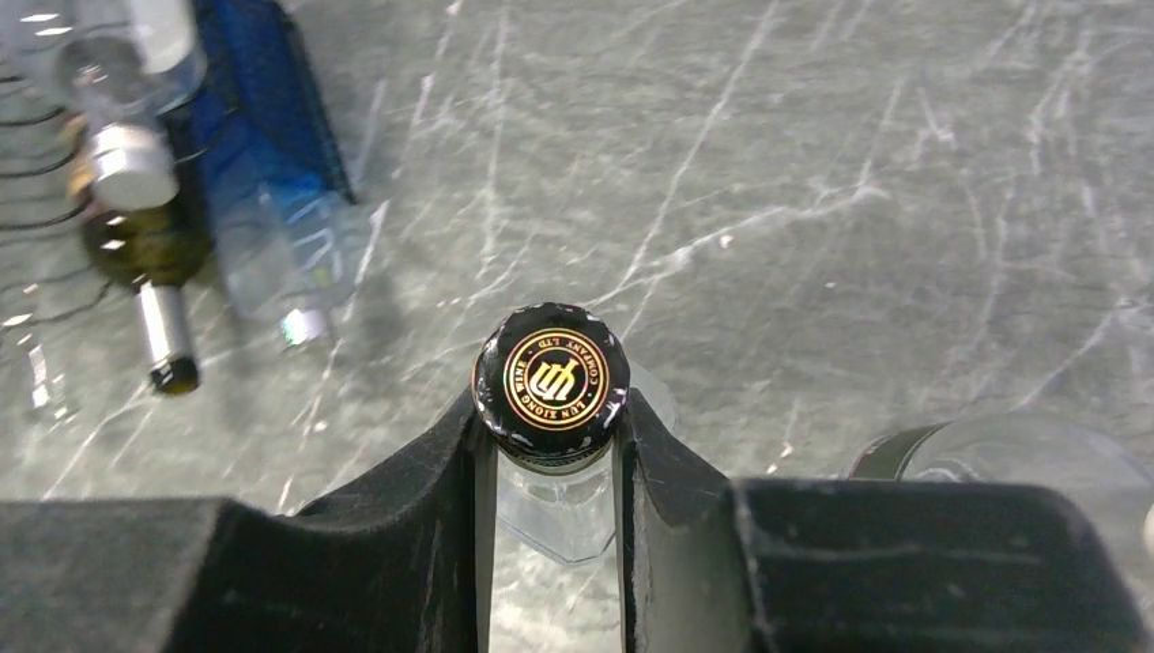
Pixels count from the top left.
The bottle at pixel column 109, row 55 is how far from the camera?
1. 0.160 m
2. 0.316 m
2. 0.316 m
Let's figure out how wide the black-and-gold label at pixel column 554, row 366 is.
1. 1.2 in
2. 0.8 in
2. 0.8 in
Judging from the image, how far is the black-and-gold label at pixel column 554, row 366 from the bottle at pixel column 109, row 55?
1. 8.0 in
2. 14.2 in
2. 14.2 in
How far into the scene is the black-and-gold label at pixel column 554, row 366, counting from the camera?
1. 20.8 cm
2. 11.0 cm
2. 11.0 cm
